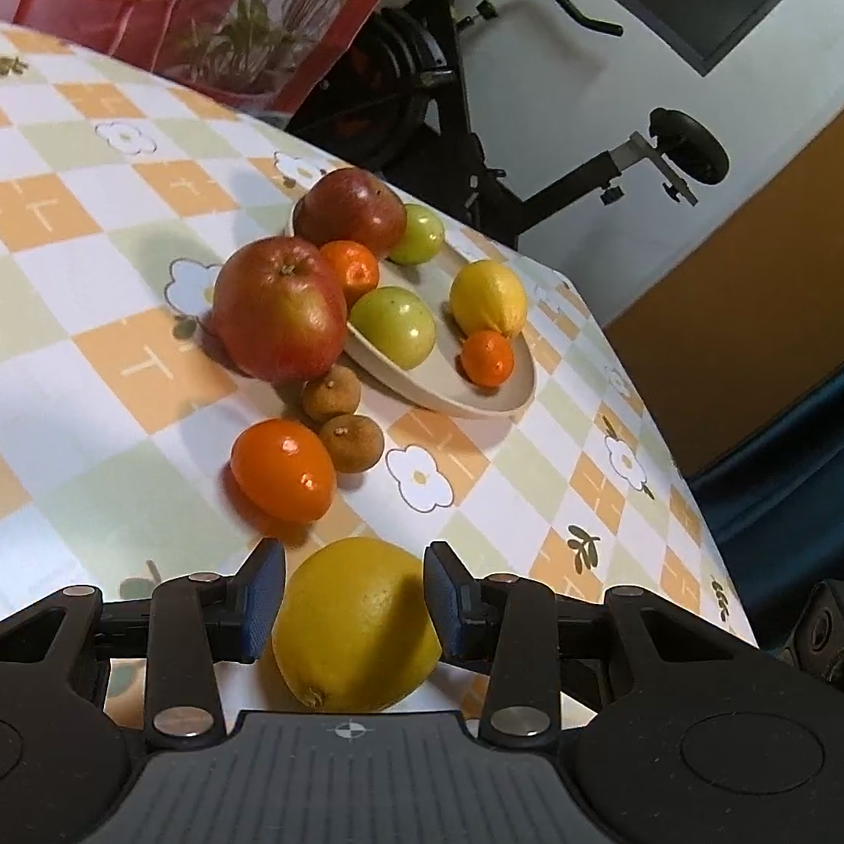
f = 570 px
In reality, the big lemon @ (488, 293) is 0.054 m wide.
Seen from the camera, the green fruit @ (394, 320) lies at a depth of 0.285 m.
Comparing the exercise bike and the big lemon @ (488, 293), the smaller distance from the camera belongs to the big lemon.
